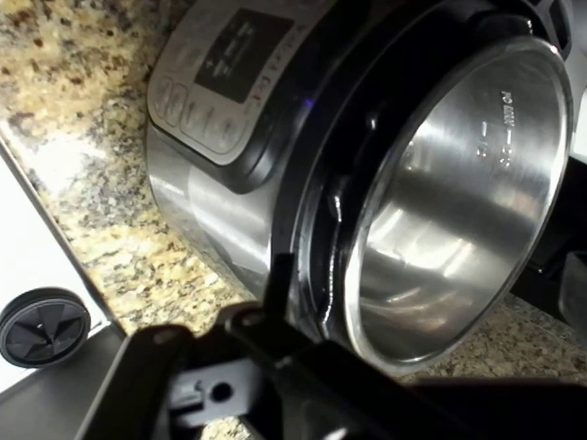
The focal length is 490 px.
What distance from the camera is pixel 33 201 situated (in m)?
0.363

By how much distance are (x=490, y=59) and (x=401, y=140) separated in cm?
6.0

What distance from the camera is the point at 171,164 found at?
28.5cm

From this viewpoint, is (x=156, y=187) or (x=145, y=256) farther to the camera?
(x=145, y=256)

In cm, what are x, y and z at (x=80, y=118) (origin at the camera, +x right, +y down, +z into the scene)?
(-13.5, -6.5, 33.0)

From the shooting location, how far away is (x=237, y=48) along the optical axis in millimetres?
238

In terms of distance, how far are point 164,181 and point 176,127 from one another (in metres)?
0.052

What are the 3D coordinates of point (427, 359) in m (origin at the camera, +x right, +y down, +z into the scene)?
(0.083, 0.087, 0.298)

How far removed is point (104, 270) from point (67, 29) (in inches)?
6.68

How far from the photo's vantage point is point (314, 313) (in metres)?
0.237

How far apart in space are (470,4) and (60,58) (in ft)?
0.777

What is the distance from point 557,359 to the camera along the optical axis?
571 millimetres

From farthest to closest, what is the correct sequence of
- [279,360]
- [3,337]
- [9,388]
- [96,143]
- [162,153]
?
[9,388]
[3,337]
[96,143]
[162,153]
[279,360]

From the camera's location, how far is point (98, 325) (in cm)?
57.3

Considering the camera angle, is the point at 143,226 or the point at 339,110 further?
the point at 143,226

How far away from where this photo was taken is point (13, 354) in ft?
1.706

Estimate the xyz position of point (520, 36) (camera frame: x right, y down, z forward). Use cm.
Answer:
(10.9, -8.8, 22.7)

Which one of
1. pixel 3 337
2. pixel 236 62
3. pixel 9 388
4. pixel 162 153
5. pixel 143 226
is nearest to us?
pixel 236 62

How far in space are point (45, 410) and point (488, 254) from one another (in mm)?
455

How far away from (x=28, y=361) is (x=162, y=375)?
510mm

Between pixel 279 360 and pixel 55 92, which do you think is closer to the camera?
pixel 279 360

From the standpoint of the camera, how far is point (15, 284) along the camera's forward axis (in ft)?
1.662

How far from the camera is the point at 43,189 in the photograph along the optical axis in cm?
33.5
